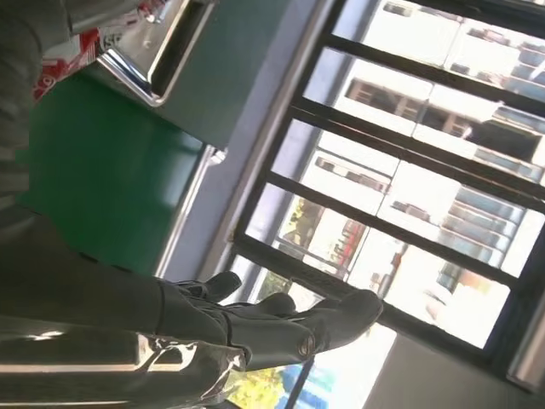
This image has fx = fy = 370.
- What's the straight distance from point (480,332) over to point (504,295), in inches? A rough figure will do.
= 6
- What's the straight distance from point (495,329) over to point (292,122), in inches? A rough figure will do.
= 43
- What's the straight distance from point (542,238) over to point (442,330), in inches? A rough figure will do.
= 19
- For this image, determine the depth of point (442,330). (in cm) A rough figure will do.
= 129
